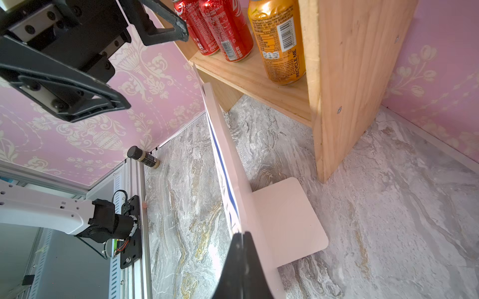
If we only count the gripper's forward direction, how far is the gold can from the fingertips?
I'd say 16.0 cm.
Sideways adjustment for the gold can?
Looks like 3.5 cm right.
Find how much the gold can is above or below the end effector axis, per the wrist camera.
Should be 12.5 cm up.
